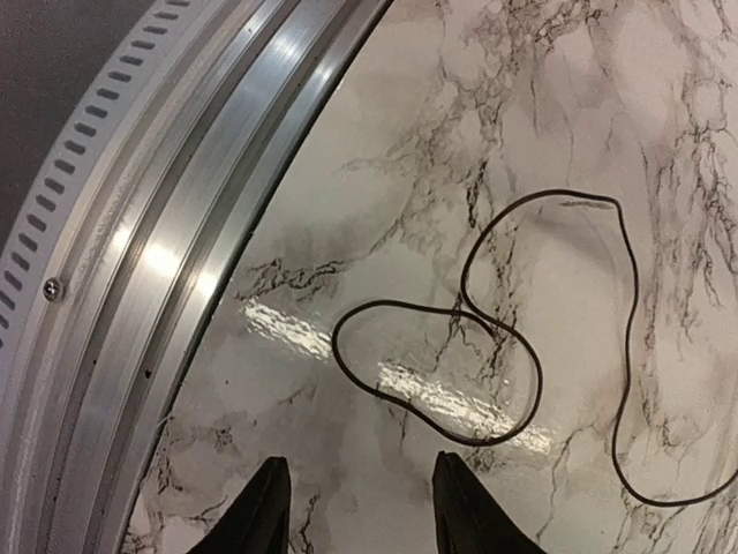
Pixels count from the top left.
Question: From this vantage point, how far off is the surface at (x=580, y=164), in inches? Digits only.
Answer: 6.2

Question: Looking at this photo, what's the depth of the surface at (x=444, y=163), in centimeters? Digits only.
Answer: 15.5

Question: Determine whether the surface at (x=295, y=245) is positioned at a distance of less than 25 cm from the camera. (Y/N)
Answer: Y.

